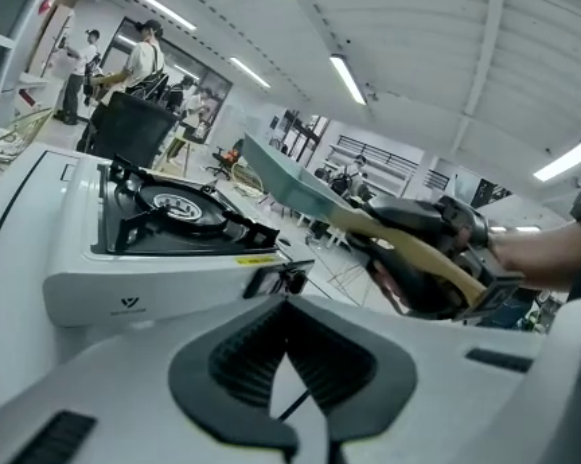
Need depth of the point at x=367, y=26 from the camera. Answer in a sentence. From the lens, the point at x=367, y=26 is about 5 feet away.
Guess how far the point at x=202, y=22 is from the lens. Answer in a sentence. The range from the camera to the point at x=202, y=22 is 8 feet.
farther from camera: the point at x=240, y=43 or the point at x=202, y=281? Answer in a sentence. From the camera's viewpoint, the farther of the point at x=240, y=43 and the point at x=202, y=281 is the point at x=240, y=43.
